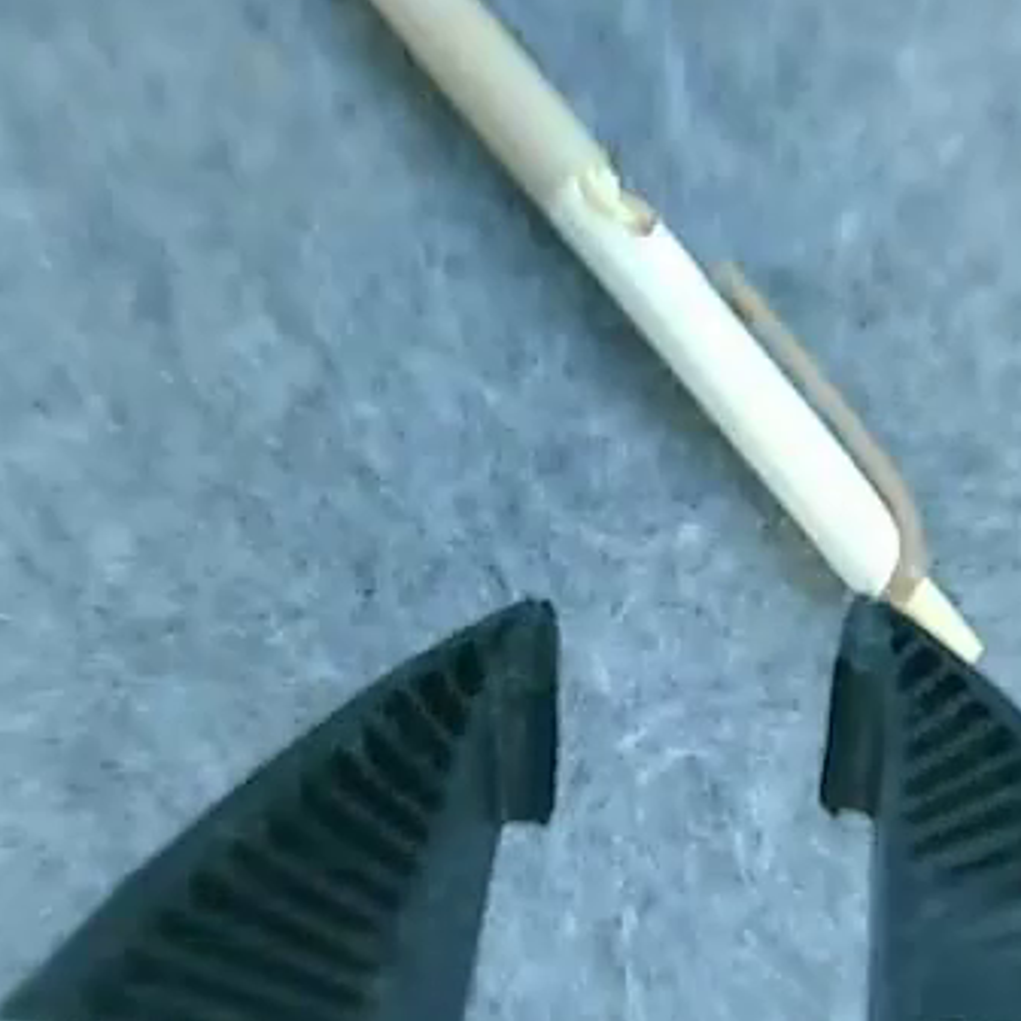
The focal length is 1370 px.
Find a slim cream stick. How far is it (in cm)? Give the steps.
Position in the image: (472, 56)
Endpoints: (585, 262), (649, 210)
Size in the image = √((649 − 585)² + (262 − 210)²) = 82 px
Actual size ≈ 1.0 cm
Distance from the camera = focal length × actual size ÷ size in the image = 1370 × 1.0 ÷ 82 = 16.7 cm
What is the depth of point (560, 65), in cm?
18.2
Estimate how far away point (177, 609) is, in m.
0.176
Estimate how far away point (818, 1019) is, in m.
0.169
